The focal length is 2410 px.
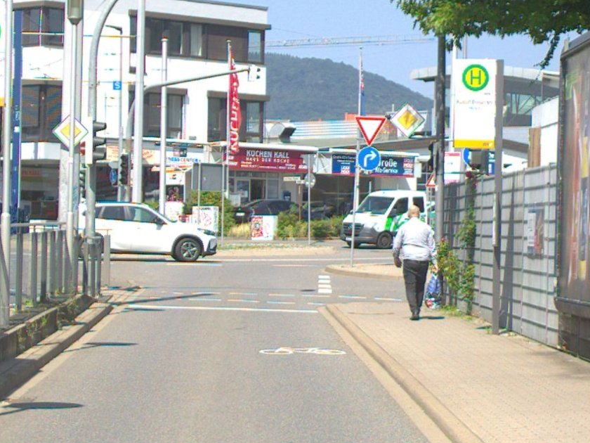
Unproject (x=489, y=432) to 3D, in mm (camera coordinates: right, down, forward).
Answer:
(1331, 1439, 16516)

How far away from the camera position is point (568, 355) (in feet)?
81.6

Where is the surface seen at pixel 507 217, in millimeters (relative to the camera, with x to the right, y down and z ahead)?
(3052, -51, 34544)

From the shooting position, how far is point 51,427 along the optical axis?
17376mm

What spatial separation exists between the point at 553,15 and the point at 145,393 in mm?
15306

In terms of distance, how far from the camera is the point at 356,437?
55.2 feet

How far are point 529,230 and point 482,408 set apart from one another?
13.6 meters

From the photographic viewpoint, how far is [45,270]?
28.3 metres

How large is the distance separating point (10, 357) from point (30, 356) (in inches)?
63.6

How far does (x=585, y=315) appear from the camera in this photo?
2598cm

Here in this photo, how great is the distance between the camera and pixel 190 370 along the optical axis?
2349 cm

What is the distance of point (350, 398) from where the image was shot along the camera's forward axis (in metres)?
20.2

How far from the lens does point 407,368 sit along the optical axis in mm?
23858

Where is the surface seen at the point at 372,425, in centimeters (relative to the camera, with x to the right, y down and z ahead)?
(57, 149, 1772)

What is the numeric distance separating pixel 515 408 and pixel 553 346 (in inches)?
322

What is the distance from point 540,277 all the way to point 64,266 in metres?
6.29

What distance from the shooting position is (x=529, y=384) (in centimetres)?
2078
